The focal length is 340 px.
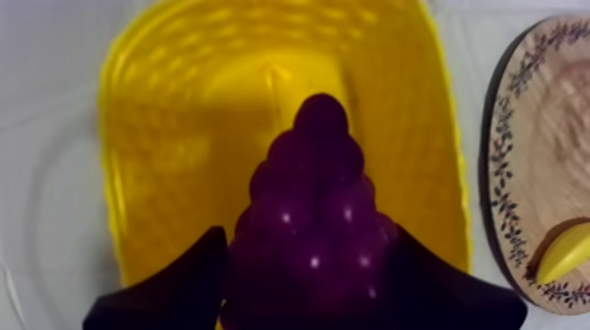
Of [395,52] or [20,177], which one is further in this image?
[20,177]

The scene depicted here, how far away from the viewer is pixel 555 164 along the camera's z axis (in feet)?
0.848

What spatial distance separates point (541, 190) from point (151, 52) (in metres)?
0.345

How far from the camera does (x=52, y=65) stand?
28.7cm

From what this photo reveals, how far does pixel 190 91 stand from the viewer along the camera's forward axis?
0.838 feet

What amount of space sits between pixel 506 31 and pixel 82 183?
43.8 cm

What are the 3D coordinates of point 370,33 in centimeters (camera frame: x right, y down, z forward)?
(5.1, -9.0, 21.2)

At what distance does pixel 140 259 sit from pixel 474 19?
33.4cm

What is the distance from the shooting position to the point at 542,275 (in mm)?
238

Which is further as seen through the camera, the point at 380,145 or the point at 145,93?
the point at 380,145

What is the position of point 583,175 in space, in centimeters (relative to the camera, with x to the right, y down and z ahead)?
(29.8, 0.9, 25.7)

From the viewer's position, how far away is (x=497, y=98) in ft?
0.832

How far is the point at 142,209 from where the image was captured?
196 mm

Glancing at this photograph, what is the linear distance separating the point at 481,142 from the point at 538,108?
7.3cm

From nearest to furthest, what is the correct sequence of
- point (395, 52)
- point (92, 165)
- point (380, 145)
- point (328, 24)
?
point (395, 52) < point (328, 24) < point (380, 145) < point (92, 165)

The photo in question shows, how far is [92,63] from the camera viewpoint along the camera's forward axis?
0.284 meters

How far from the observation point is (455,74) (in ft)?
0.877
